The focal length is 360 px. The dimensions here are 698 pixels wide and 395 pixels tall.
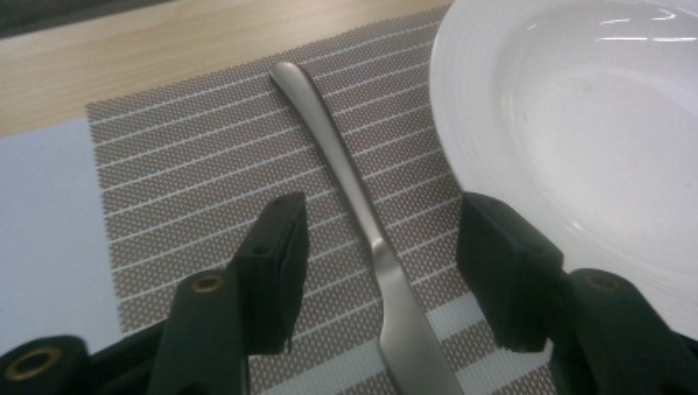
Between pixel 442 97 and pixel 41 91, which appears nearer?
pixel 442 97

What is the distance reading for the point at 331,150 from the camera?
0.527 feet

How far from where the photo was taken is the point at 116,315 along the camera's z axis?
13.1 cm

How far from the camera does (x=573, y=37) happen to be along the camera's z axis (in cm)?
17.8

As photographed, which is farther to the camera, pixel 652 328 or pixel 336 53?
pixel 336 53

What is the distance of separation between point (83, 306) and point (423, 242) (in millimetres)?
132

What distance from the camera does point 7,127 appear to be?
176 mm

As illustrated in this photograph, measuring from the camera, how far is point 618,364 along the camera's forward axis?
0.05m

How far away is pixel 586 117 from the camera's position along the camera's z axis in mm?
172

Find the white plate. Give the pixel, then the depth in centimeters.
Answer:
(593,130), 16.9 centimeters

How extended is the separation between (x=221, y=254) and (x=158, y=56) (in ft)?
0.42

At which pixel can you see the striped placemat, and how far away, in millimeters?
(190, 190), 154 millimeters

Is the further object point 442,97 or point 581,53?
point 581,53

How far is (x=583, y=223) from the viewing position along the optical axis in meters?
0.15

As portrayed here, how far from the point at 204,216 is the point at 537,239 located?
4.90 inches

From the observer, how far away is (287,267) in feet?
0.26

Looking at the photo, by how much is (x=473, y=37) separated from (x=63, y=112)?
7.96 inches

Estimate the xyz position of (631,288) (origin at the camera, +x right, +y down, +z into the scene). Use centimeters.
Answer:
(5.2, 1.7, 6.6)

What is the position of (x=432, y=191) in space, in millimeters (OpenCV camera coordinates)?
(37, -3, 158)
